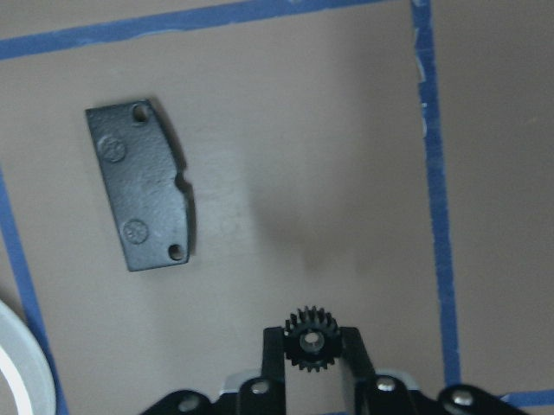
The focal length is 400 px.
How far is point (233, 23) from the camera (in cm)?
20.4
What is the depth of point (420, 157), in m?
0.215
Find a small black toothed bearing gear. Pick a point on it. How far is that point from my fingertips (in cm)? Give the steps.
Where the fingertips would meet: at (310, 352), depth ≈ 16.0 cm
Small black toothed bearing gear: at (312, 332), depth ≈ 15.1 cm
Forward = object depth − fingertip depth = 15.1 − 16.0 = -0.9 cm
Right of the fingertips ≈ 0.0 cm
Down from the fingertips ≈ -1.1 cm
Distance = √(forward² + right² + down²) = √((-0.9)² + 0.0² + (-1.1)²) = 1.4 cm
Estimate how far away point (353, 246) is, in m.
0.225
